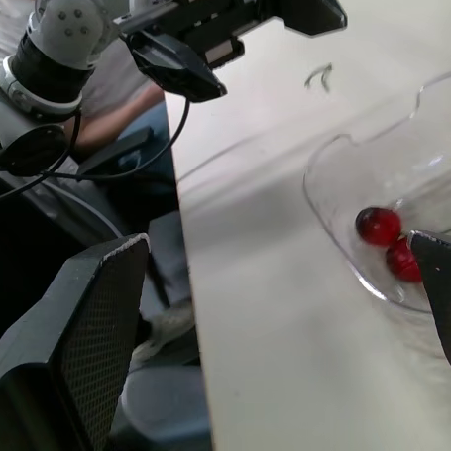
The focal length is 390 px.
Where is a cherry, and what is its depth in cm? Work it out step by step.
Pixel: (378, 225)
Opposite edges: (355, 222), (401, 230)
Apparent size = sqrt((401 - 355)**2 + (230 - 222)**2) = 47 px
True size ~ 3.1 cm
Depth = focal length * true size / apparent size = 390 * 3.1 / 47 = 25.7 cm
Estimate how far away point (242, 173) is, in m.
0.412
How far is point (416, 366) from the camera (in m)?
0.224
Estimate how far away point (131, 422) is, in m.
0.415
